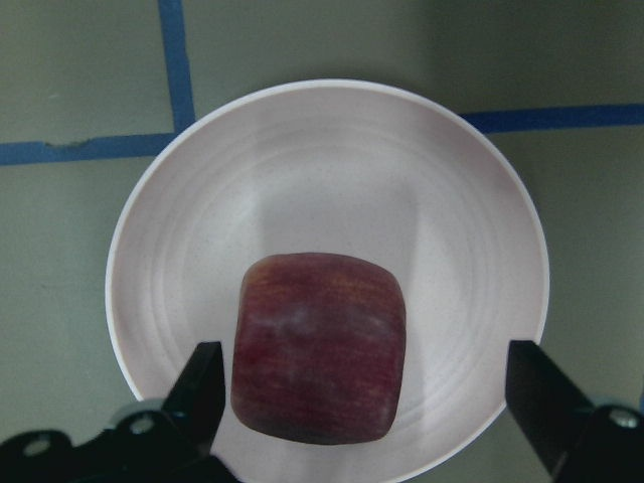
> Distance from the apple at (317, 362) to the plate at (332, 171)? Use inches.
That's roughly 3.6 in.
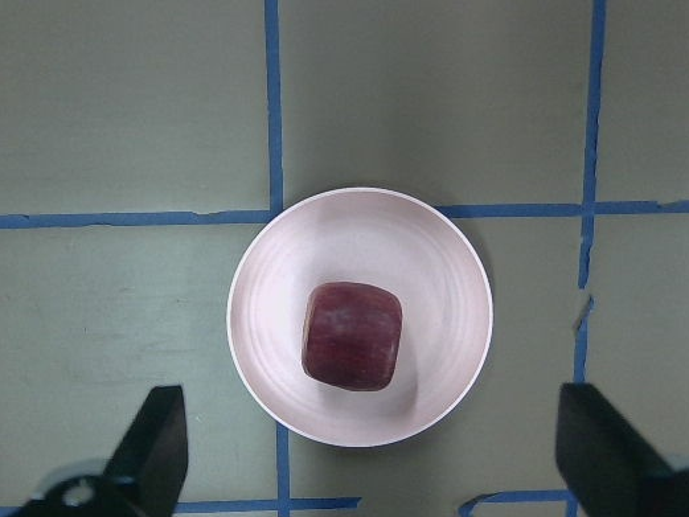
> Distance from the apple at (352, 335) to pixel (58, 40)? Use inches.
That's roughly 11.6 in.
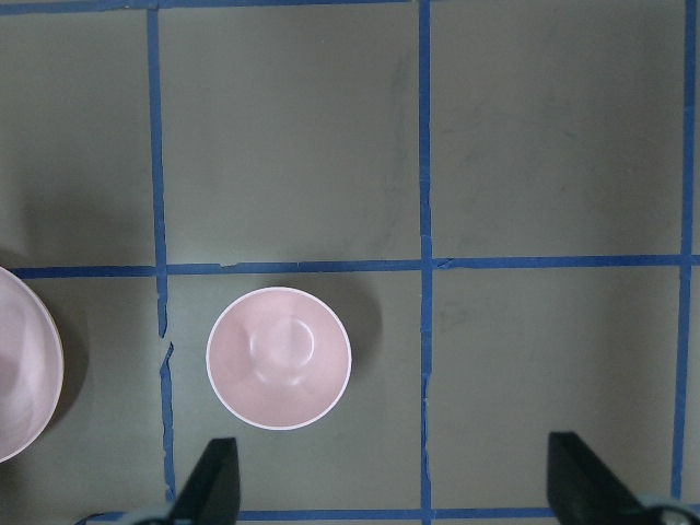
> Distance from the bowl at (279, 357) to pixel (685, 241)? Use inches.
That's roughly 15.0 in.
